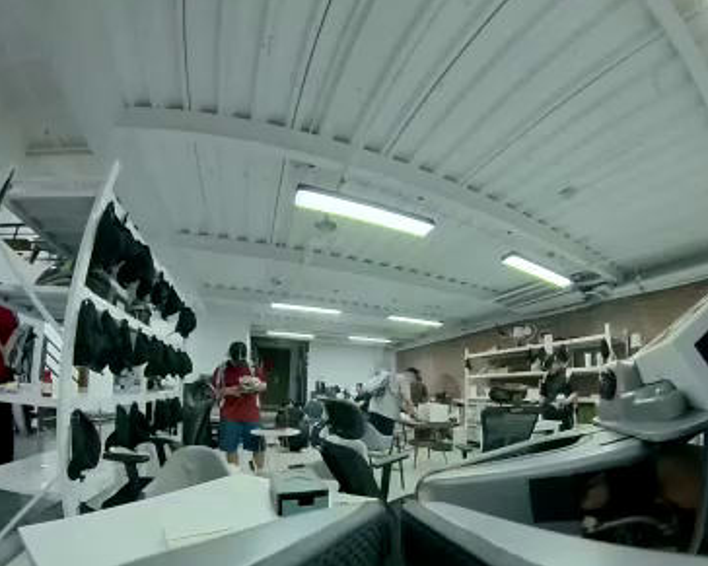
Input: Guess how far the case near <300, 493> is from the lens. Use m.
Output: approximately 0.667 metres
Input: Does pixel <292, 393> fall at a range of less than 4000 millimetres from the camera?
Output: no
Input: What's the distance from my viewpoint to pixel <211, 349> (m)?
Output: approximately 4.769 metres
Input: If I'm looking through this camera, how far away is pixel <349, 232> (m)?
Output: approximately 3.565 metres
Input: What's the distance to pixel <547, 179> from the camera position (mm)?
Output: approximately 2324 millimetres
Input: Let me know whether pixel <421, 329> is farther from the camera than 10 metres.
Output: no
